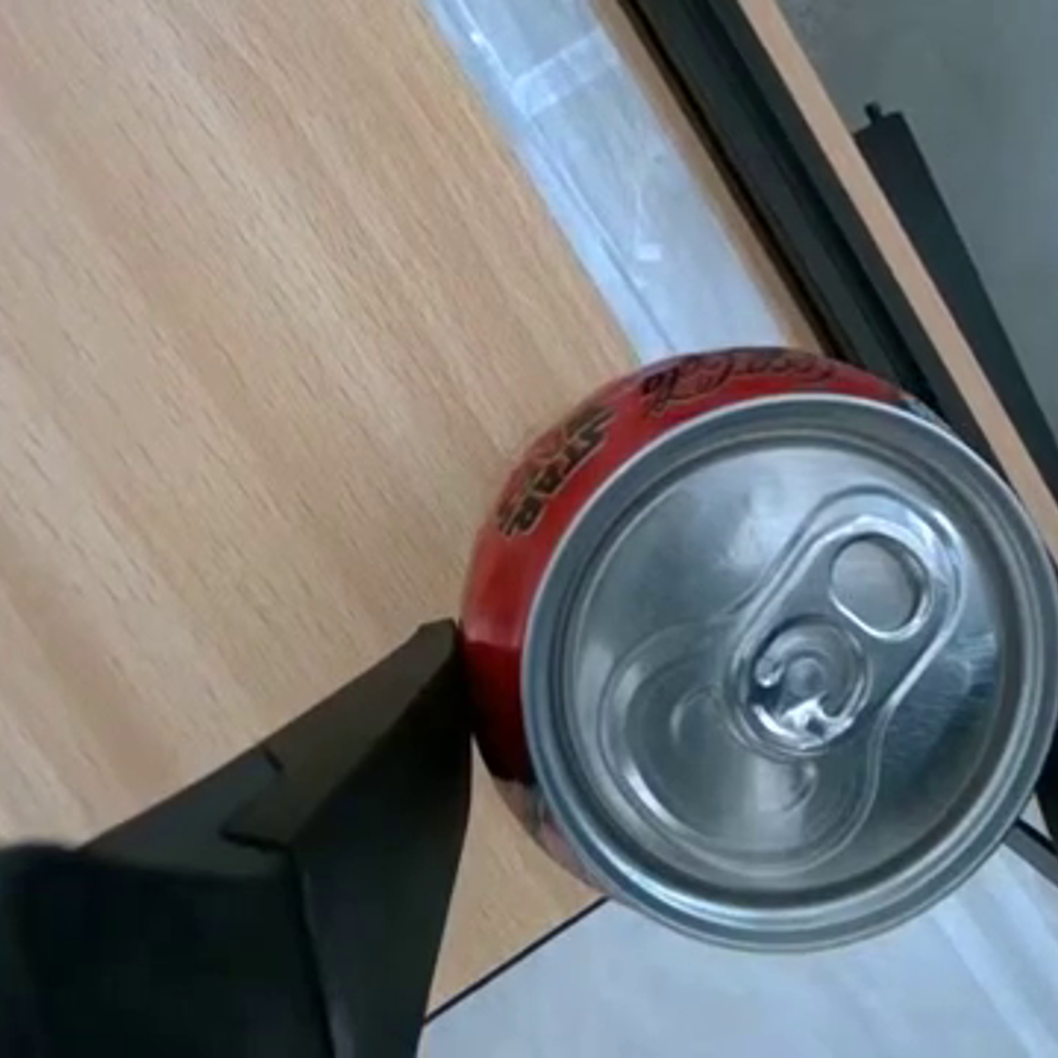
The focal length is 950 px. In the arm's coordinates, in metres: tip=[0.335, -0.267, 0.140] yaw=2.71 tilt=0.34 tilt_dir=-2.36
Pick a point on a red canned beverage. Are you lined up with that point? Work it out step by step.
Red canned beverage: pixel (771, 662)
Spot straight below the gripper: (753, 687)
Offset right in the picture ≈ -0.002 m
Offset up in the picture ≈ 0.006 m
Picture right, in the arm's axes = (cos(yaw), sin(yaw)) = (cos(2.71), sin(2.71)) = (-0.908, 0.418)
Picture up, in the arm's axes = (-sin(yaw), cos(yaw)) = (-0.418, -0.908)
Move = offset right * picture right + offset up * picture up = -0.002 * (-0.908, 0.418) + 0.006 * (-0.418, -0.908) = (-0.001, -0.006) m
Goal = tip + move = (0.335, -0.267) + (-0.001, -0.006) = (0.334, -0.273) m
Length of the move = sqrt((-0.001)^2 + (-0.006)^2) = 0.006 m
Lined up (within 0.02 m)? 0.006 < 0.02, so yes
